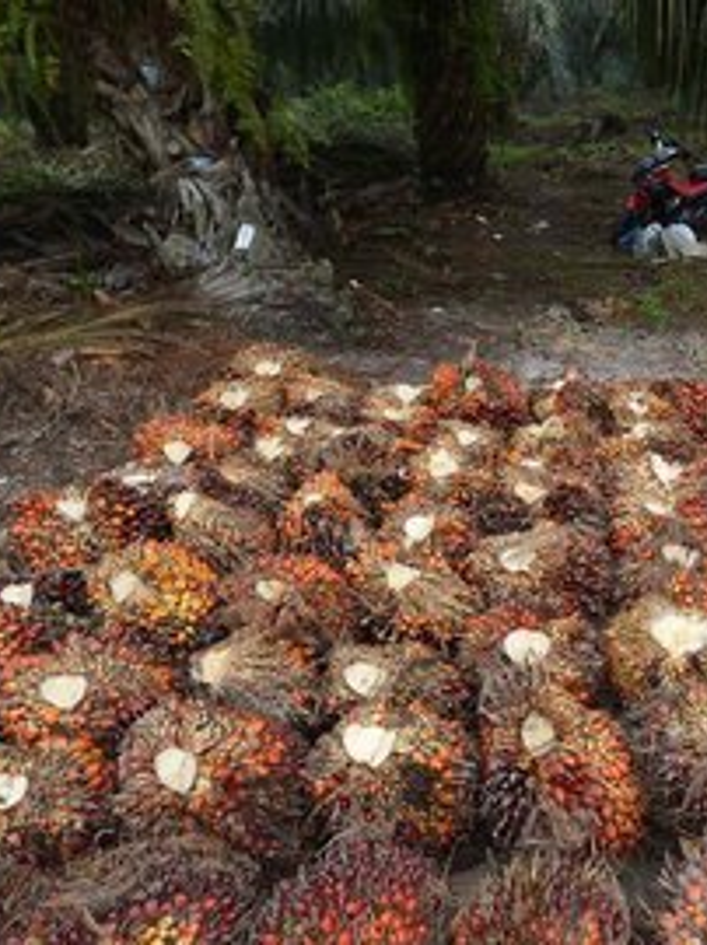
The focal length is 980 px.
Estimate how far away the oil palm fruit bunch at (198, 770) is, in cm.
158.0
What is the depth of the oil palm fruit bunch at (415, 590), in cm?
204.1
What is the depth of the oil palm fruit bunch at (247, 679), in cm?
180.1
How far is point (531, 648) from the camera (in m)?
1.874
